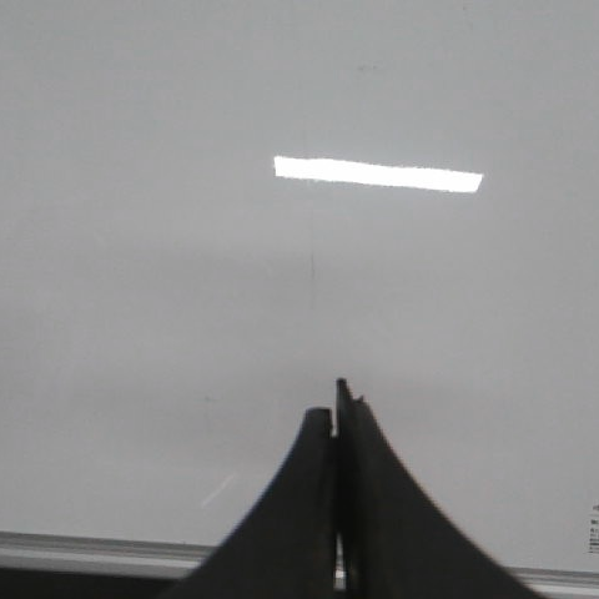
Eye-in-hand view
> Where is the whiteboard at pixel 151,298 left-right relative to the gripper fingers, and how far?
Probably 9.3 centimetres to the left.
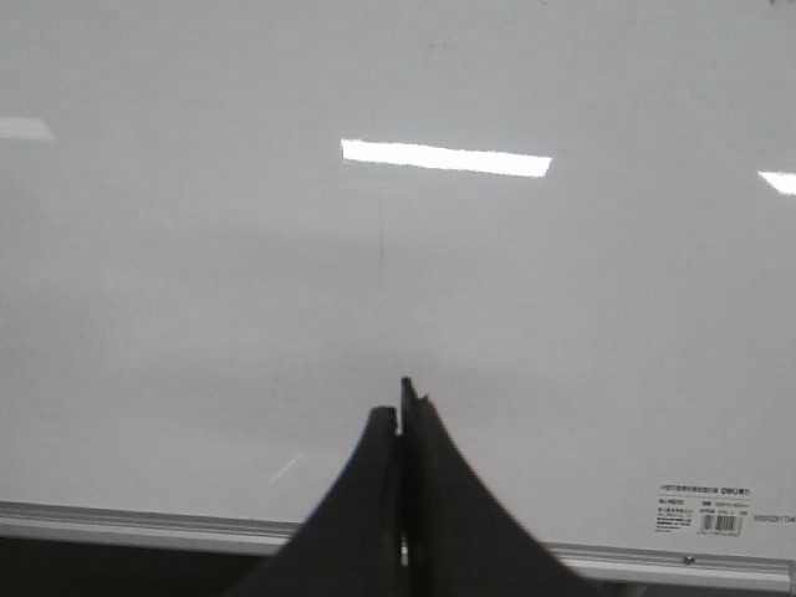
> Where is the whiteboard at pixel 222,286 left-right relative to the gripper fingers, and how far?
Probably 9.0 centimetres to the left.
